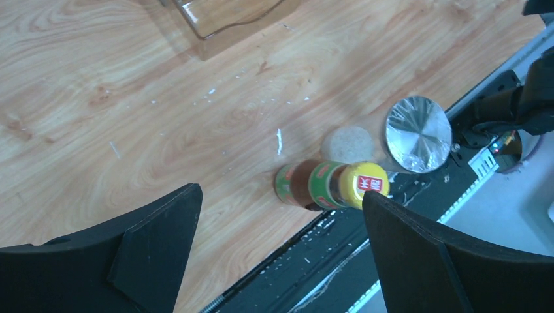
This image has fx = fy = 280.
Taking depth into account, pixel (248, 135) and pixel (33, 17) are 0.27 meters apart.
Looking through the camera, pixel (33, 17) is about 0.31 meters away.
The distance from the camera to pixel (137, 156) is 0.33 meters.
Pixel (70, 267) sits 0.06 meters from the camera.
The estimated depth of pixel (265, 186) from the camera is 0.36 meters.
